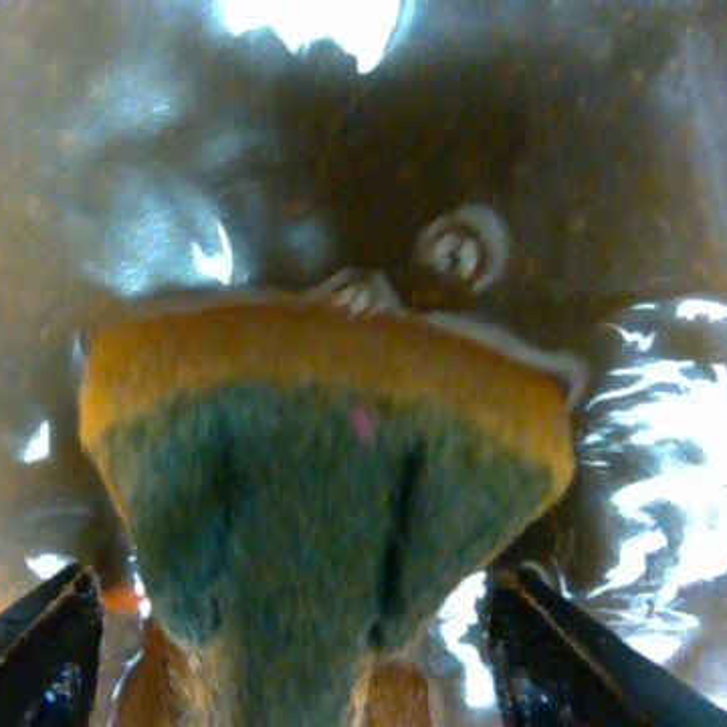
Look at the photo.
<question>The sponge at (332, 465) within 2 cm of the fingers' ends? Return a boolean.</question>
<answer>False</answer>
